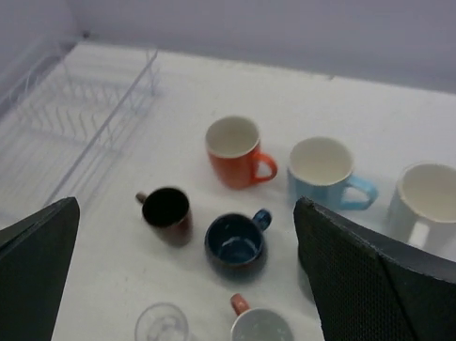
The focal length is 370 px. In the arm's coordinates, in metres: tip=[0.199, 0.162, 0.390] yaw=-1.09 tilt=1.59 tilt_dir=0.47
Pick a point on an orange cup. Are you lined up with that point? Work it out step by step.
Orange cup: pixel (232, 140)
Spot straight below the gripper: below the picture
Offset right in the picture ≈ 0.012 m
Offset up in the picture ≈ 0.312 m
Picture right, in the arm's axes = (cos(yaw), sin(yaw)) = (cos(-1.09), sin(-1.09)) = (0.462, -0.887)
Picture up, in the arm's axes = (-sin(yaw), cos(yaw)) = (0.887, 0.462)
Move = offset right * picture right + offset up * picture up = 0.012 * (0.462, -0.887) + 0.312 * (0.887, 0.462) = (0.282, 0.134) m
Goal = tip + move = (0.199, 0.162) + (0.282, 0.134) = (0.481, 0.296) m
Distance to move = sqrt(0.282^2 + 0.134^2) = 0.312 m
Lined up (within 0.02 m)? 0.312 >= 0.02, so no
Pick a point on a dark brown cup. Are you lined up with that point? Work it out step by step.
Dark brown cup: pixel (165, 207)
Spot straight below the gripper: below the picture
Offset right in the picture ≈ -0.097 m
Offset up in the picture ≈ 0.215 m
Picture right, in the arm's axes = (cos(yaw), sin(yaw)) = (cos(-1.09), sin(-1.09)) = (0.462, -0.887)
Picture up, in the arm's axes = (-sin(yaw), cos(yaw)) = (0.887, 0.462)
Move = offset right * picture right + offset up * picture up = -0.097 * (0.462, -0.887) + 0.215 * (0.887, 0.462) = (0.146, 0.185) m
Goal = tip + move = (0.199, 0.162) + (0.146, 0.185) = (0.345, 0.347) m
Distance to move = sqrt(0.146^2 + 0.185^2) = 0.236 m
Lined up (within 0.02 m)? 0.236 >= 0.02, so no
